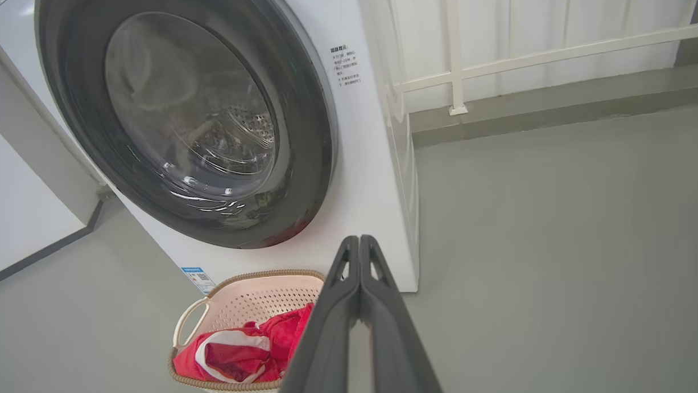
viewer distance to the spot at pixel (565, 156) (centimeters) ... 77.1
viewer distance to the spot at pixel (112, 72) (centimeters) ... 39.9
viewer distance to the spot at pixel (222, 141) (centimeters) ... 45.8
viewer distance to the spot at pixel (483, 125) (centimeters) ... 95.6
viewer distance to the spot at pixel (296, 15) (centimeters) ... 31.1
